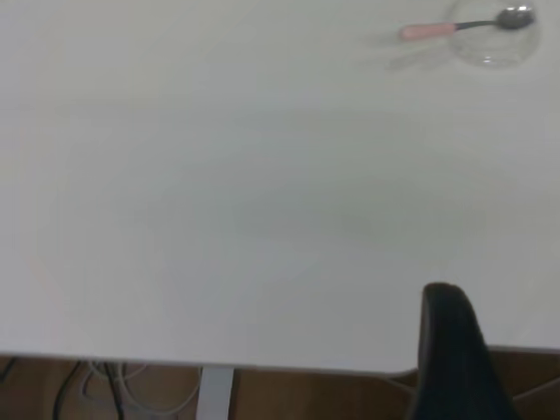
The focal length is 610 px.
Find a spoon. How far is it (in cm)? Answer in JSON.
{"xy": [515, 18], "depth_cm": 58.2}
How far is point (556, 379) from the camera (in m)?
1.324
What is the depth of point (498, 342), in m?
0.458
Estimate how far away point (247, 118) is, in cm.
54.5
